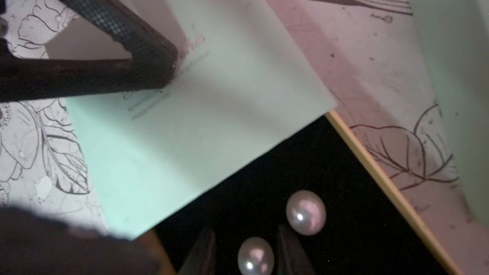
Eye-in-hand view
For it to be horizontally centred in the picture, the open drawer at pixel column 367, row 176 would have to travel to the left.
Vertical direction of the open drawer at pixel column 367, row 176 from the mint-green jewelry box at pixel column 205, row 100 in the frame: down
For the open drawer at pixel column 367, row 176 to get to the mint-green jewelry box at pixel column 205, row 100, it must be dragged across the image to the left.
